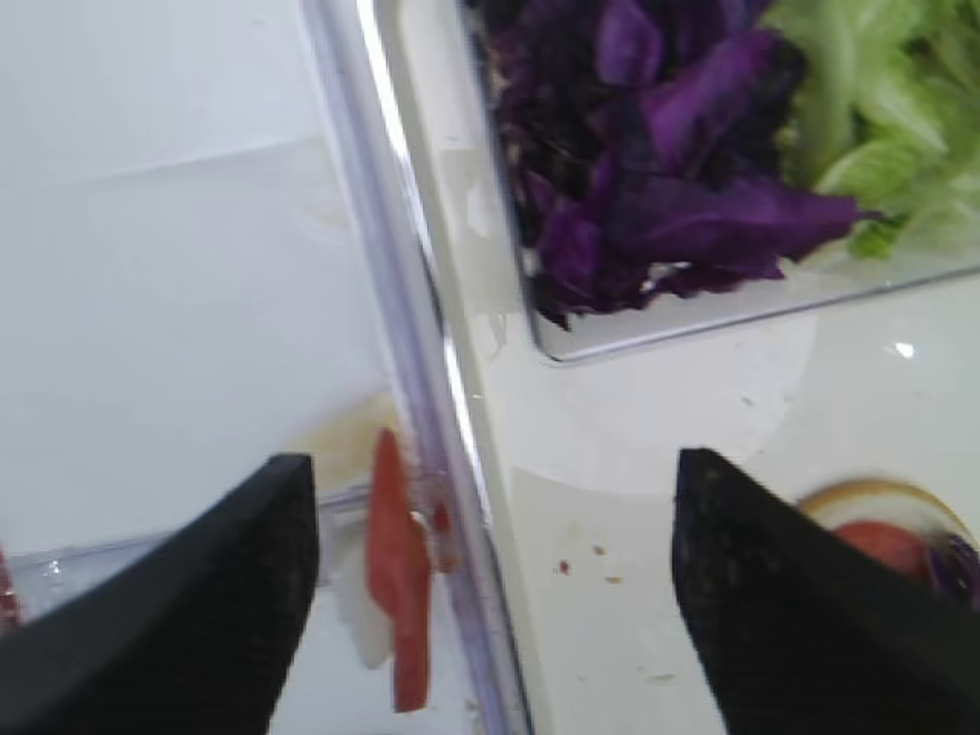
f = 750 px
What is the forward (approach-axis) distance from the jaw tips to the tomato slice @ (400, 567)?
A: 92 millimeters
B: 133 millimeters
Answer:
A: 92 millimeters
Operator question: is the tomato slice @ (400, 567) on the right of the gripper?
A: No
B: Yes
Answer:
A: No
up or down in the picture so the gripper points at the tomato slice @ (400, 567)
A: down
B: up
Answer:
A: down
